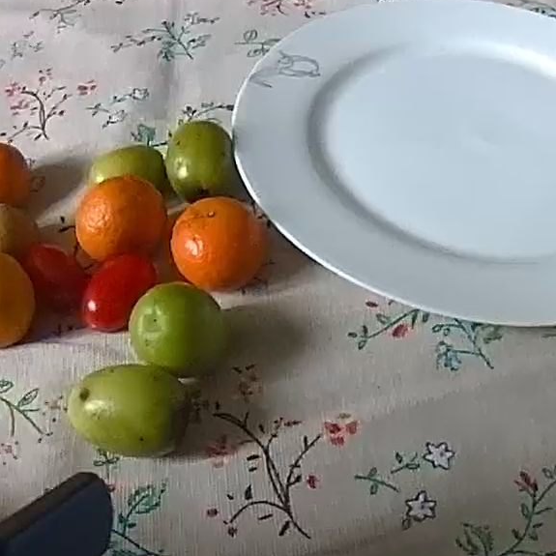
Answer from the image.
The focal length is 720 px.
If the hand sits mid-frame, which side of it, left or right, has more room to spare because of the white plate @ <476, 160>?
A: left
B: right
A
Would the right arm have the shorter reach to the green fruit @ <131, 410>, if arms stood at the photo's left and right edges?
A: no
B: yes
A
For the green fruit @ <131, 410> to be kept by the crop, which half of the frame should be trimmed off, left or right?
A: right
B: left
A
